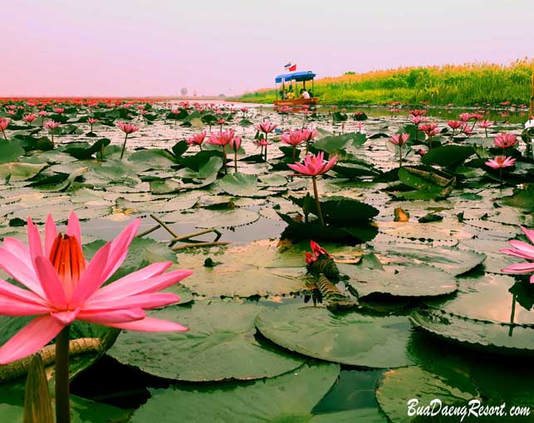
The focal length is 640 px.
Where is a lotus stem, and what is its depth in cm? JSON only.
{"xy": [199, 245], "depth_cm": 166.0}
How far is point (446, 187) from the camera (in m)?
2.200
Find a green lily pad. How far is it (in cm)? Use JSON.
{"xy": [206, 346], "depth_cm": 115.7}
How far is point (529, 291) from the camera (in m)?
1.302
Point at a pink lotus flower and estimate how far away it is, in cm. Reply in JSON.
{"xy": [314, 172], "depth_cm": 166.7}
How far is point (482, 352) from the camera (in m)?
1.113
